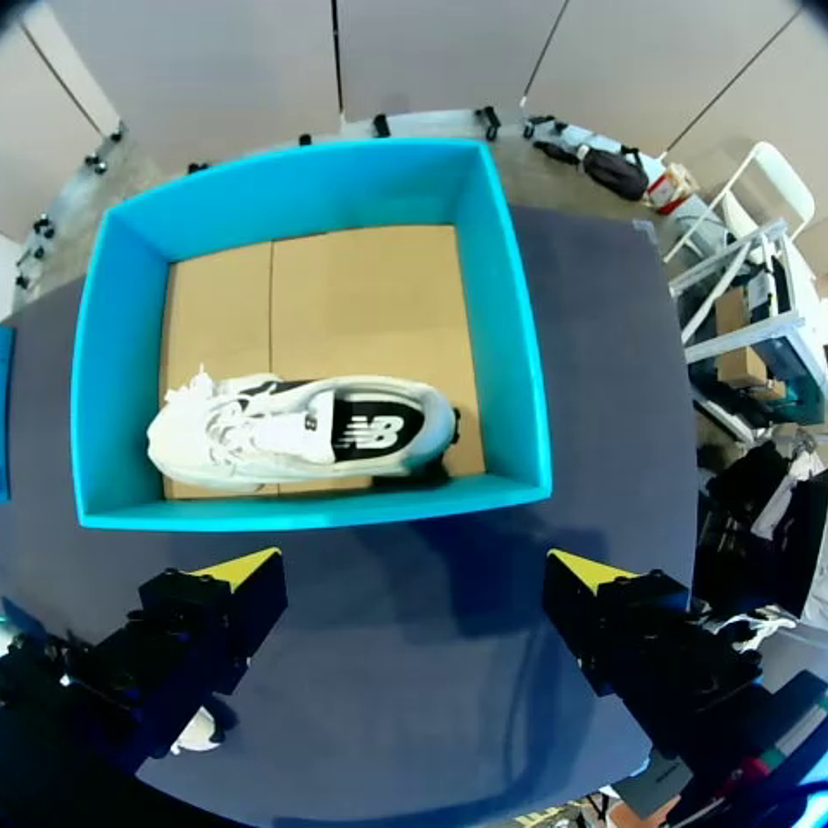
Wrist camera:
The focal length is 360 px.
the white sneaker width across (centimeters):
7
